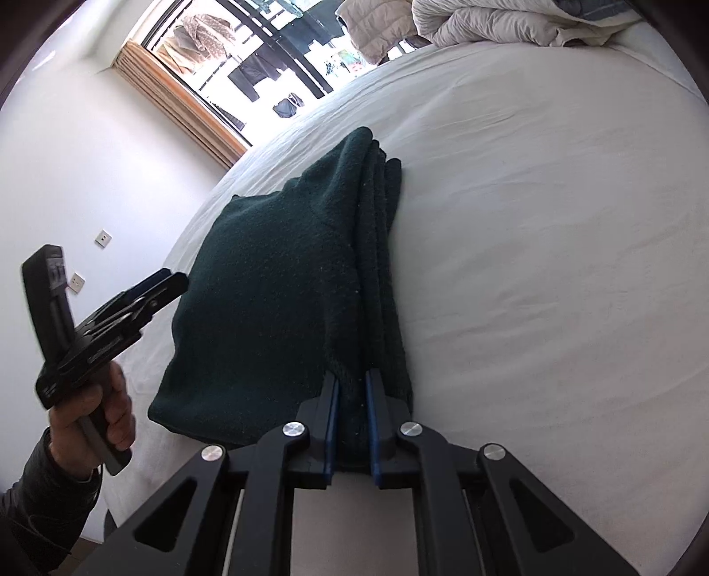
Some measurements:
Between the spot at 334,226 and the spot at 146,264, the more distant from the lens is the spot at 146,264.
The estimated depth of the spot at 418,410 from the camera is 9.9 cm.
The estimated depth of the spot at 140,234 from the camera is 126.1 cm.
The camera's distance to the spot at 423,276 comes out to 13.3 cm.
Looking through the camera, the spot at 286,90 is about 257.3 cm away.
The camera sees the spot at 450,136 at a depth of 19.6 cm.
The distance of the spot at 423,276 from the spot at 140,234 is about 182.2 cm.
